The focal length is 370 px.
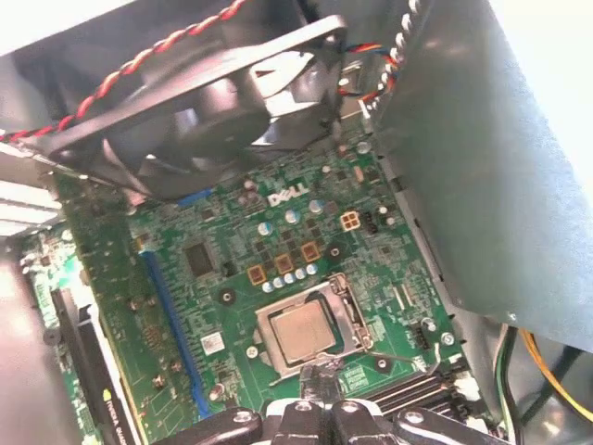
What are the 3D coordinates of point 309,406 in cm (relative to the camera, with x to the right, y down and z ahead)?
(0.4, 5.2, 10.7)

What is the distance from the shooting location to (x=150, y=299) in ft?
0.697

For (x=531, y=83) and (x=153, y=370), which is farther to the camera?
(x=153, y=370)

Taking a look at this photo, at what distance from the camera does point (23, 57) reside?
91 mm

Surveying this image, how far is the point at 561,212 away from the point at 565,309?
0.126 feet

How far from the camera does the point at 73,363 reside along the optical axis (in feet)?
0.766

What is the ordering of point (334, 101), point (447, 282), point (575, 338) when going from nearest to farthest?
point (575, 338) < point (334, 101) < point (447, 282)

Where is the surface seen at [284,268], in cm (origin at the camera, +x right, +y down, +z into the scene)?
(-0.6, 2.5, 22.9)

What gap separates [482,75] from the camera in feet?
0.380

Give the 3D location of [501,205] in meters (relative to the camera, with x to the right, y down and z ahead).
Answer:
(0.077, -0.008, 0.136)

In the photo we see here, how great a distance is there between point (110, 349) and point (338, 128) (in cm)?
16.4

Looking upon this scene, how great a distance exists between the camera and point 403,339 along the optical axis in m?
0.229

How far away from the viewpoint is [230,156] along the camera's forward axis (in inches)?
7.27

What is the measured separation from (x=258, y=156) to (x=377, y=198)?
0.291ft

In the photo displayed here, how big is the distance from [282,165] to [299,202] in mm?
27

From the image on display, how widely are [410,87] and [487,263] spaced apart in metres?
0.089

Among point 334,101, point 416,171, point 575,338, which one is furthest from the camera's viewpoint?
point 416,171

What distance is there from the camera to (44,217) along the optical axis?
0.748ft

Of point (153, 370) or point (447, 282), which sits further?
point (447, 282)

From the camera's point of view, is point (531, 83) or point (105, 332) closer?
point (531, 83)

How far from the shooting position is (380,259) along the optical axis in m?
0.234

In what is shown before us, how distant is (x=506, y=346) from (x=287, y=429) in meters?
0.177

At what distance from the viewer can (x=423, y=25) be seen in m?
0.137
